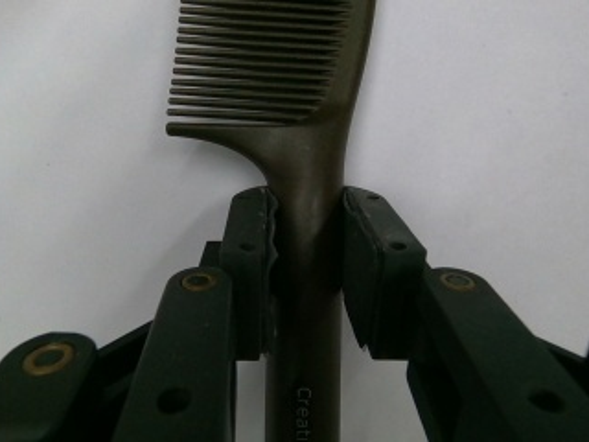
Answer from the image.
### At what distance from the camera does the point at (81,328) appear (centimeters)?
10.6 centimeters

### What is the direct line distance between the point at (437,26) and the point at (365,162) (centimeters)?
4.2 centimeters

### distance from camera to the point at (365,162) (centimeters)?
11.0 centimeters

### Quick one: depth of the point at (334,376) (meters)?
0.090 meters

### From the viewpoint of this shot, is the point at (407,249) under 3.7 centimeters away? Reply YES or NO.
NO

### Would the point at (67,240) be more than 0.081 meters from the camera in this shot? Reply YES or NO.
YES

